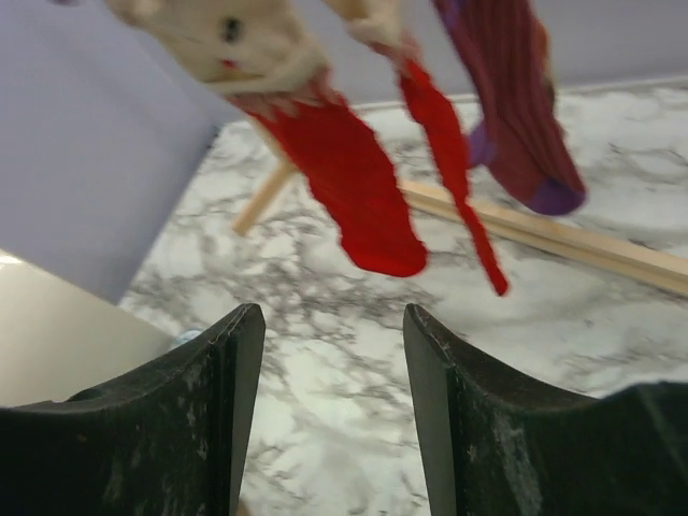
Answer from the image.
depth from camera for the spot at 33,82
59.2cm
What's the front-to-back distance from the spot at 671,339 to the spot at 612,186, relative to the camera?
8.6cm
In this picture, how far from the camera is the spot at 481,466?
6.4cm
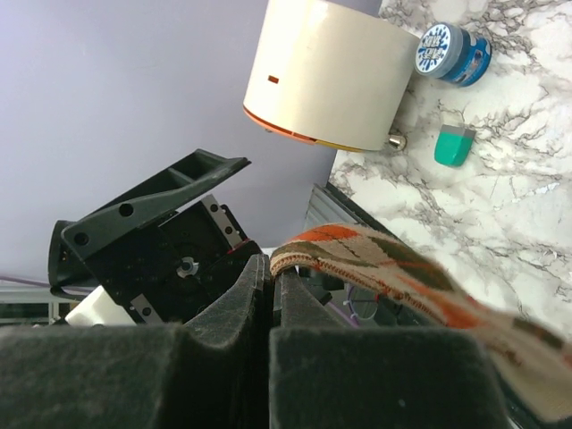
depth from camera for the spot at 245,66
69.0cm
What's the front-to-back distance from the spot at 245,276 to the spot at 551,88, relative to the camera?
26.0cm
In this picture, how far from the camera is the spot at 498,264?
41.5cm
